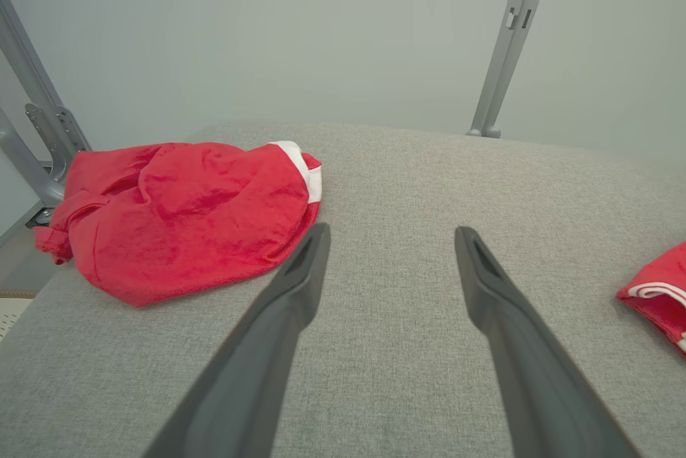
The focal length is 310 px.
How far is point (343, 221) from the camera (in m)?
0.292
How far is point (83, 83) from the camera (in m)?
0.629
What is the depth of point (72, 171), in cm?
27.4
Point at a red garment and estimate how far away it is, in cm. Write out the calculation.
Location: (183, 215)
Edge pixels: (36, 236), (318, 209)
Size in pixels = sqrt((318 - 36)^2 + (236 - 209)^2) = 283 px
True size: about 23.1 cm
Depth = focal length * true size / size in pixels = 310 * 23.1 / 283 = 25.3 cm
